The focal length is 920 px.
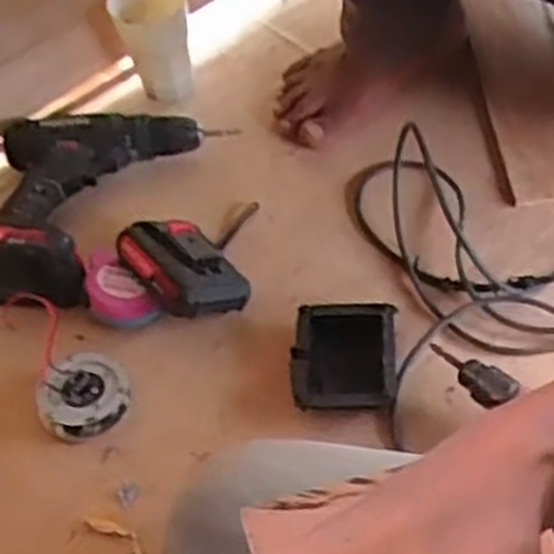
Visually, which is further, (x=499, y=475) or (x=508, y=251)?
(x=508, y=251)

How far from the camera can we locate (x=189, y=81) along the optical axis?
3.212 ft

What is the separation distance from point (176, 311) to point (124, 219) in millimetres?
156

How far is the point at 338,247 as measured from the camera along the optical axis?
2.807ft

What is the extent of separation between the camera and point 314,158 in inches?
36.72

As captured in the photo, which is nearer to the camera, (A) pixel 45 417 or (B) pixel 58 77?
(A) pixel 45 417

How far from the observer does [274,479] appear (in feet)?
1.85

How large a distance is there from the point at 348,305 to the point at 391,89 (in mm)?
252

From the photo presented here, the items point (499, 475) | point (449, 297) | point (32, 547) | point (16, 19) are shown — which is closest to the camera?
point (499, 475)

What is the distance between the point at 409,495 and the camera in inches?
9.93

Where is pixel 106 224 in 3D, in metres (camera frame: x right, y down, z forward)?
(-0.153, -0.046, 0.880)

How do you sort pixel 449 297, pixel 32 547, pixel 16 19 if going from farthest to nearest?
pixel 16 19
pixel 449 297
pixel 32 547

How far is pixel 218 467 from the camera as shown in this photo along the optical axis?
587 millimetres

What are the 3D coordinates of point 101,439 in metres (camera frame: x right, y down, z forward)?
(-0.136, 0.130, 0.747)

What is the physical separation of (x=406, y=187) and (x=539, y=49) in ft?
0.79

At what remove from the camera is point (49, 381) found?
75.6 centimetres

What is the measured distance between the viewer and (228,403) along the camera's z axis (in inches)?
29.76

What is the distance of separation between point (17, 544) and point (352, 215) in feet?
1.33

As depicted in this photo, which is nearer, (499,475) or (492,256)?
(499,475)

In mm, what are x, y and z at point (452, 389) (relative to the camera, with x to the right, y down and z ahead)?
(147, 94, 754)

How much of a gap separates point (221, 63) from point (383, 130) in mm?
197

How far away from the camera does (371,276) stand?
831mm

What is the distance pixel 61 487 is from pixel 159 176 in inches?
12.58
